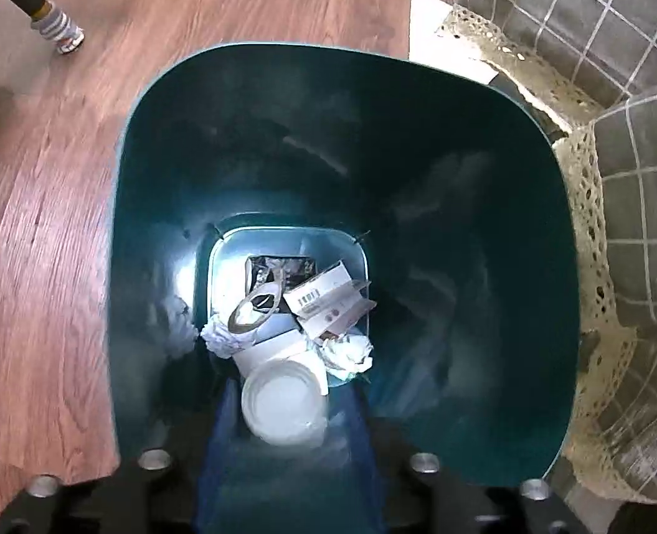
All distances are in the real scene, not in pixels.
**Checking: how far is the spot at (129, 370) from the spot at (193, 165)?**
Approx. 14.1 centimetres.

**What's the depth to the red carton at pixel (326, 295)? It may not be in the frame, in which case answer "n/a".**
n/a

